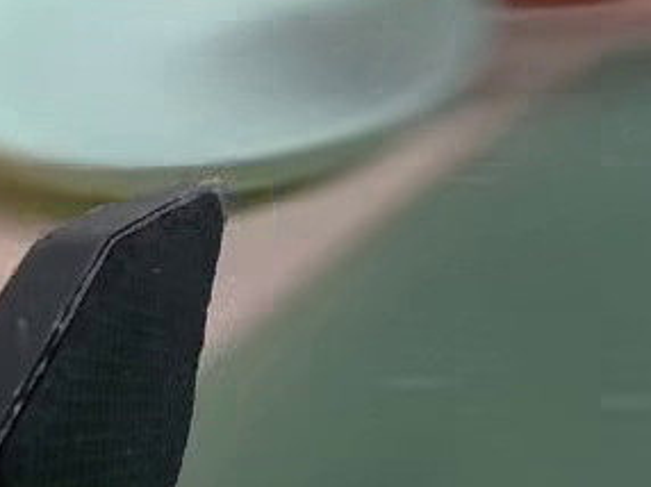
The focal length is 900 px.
Am I right that the spot at pixel <185, 58> is closer to the camera than the spot at pixel <165, 331>, or not? Write 1 for yes and 0 for no.
0
Which one's further back, the spot at pixel <283, 155> or the spot at pixel <317, 96>?
spot at pixel <317, 96>
So how far is the spot at pixel <185, 58> from the spot at pixel <169, 369> in millimeters?
221
